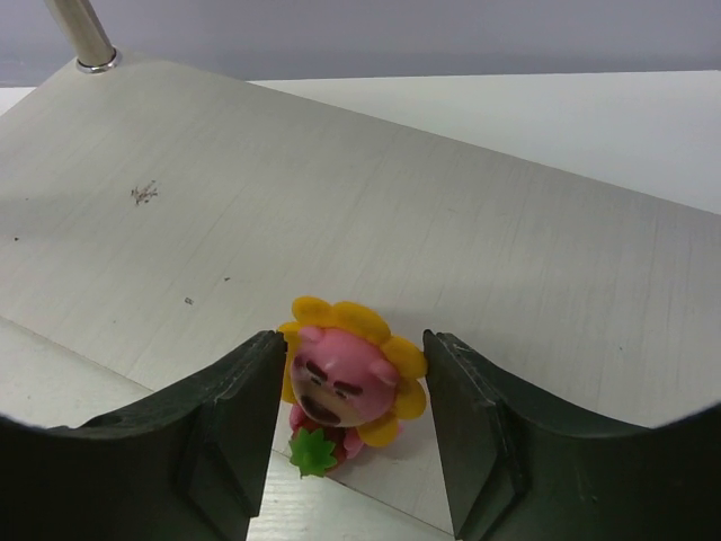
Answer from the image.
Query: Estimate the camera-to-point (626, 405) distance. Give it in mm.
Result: 183
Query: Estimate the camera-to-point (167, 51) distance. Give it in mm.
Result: 398
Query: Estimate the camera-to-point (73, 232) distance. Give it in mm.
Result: 235
